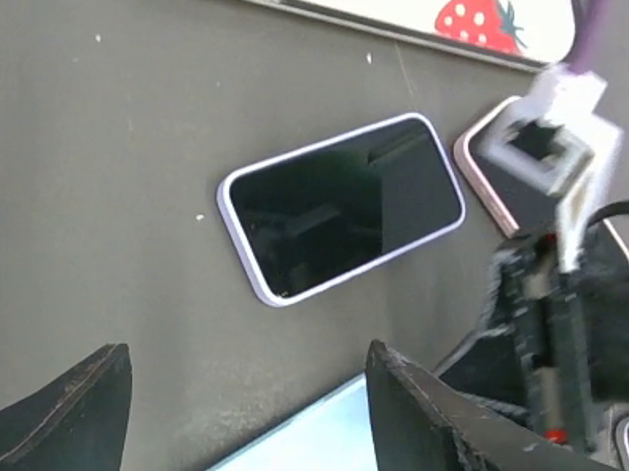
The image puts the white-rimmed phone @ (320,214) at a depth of 34.0 cm.
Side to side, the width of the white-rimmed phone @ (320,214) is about 7.5 cm.
